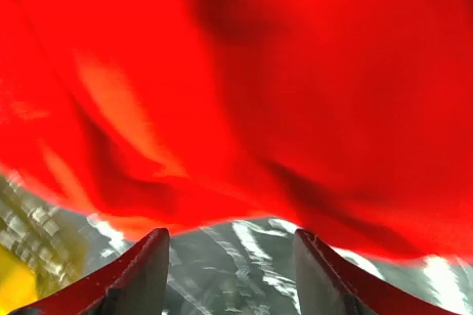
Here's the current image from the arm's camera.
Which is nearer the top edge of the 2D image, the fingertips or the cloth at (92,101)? the cloth at (92,101)
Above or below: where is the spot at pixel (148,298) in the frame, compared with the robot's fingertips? below
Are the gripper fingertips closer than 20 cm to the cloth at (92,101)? yes
